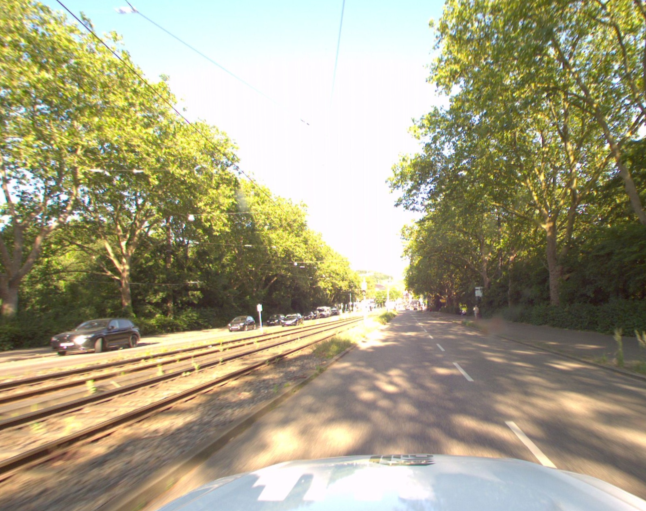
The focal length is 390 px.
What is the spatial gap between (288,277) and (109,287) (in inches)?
1446

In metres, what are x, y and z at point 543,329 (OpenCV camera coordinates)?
(13.00, 4.20, 20.85)

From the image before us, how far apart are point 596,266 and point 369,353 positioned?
12.5m

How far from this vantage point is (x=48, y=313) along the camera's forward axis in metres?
28.4

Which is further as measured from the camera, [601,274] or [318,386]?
[601,274]

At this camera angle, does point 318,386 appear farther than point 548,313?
No

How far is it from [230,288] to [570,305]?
42.4 metres

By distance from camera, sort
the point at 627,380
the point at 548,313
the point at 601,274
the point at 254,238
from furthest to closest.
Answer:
1. the point at 254,238
2. the point at 548,313
3. the point at 601,274
4. the point at 627,380

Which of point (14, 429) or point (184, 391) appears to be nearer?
point (14, 429)

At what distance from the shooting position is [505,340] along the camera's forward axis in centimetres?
1760

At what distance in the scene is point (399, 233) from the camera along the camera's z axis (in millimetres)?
46900

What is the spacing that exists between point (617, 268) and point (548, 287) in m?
7.35

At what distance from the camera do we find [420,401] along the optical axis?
6082 mm

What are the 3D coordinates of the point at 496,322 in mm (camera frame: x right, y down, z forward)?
(15360, 5738, 32021)

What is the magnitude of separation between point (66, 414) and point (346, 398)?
14.2 feet

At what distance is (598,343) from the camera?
12.7 metres

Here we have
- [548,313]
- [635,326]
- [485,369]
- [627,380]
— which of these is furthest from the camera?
[548,313]

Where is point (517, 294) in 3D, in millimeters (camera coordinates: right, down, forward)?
(17240, 3284, 32017)

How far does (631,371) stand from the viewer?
7.53 metres

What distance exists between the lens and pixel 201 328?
4336 cm

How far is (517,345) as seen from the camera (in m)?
14.8

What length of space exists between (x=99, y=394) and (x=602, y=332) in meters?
19.0

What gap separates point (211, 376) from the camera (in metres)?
10.2
